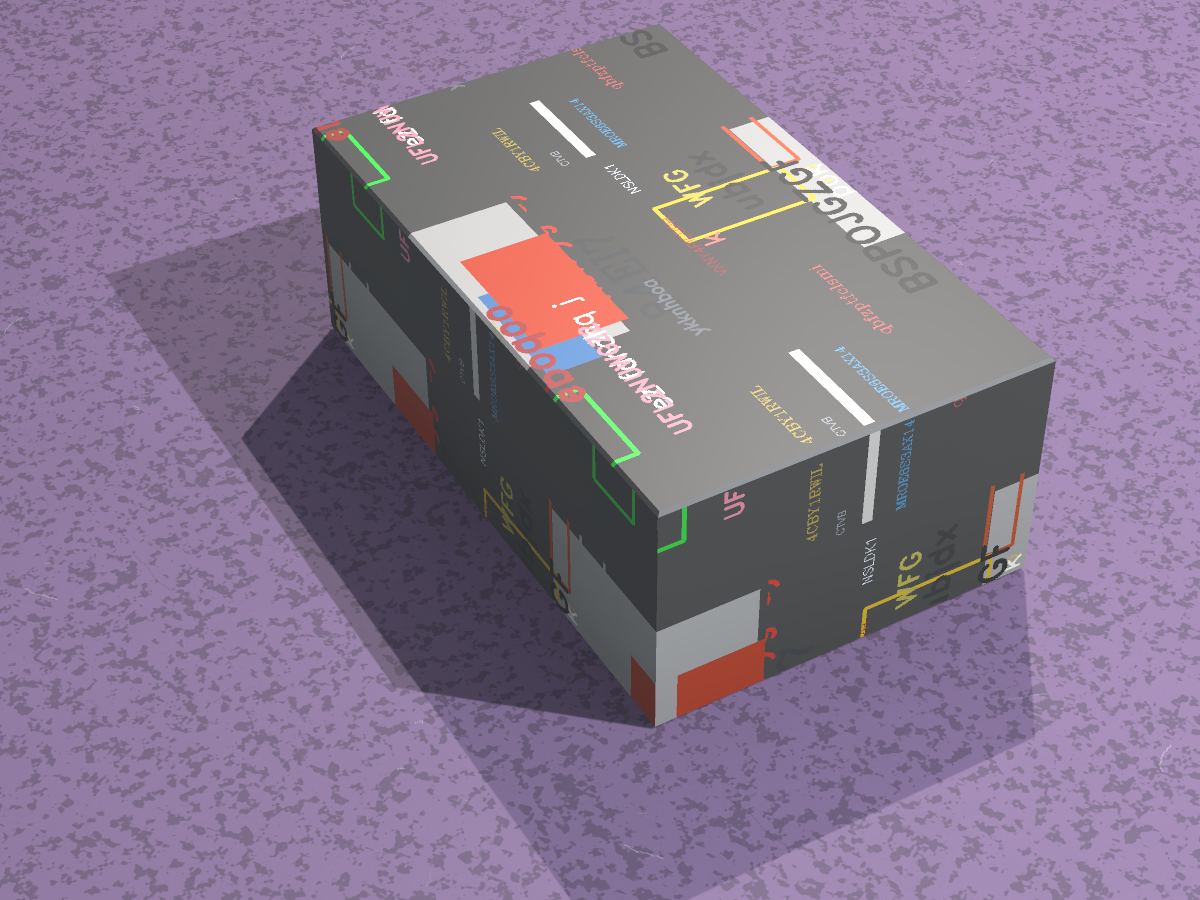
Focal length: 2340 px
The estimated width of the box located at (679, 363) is 117 millimetres.
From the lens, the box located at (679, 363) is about 506 millimetres away.
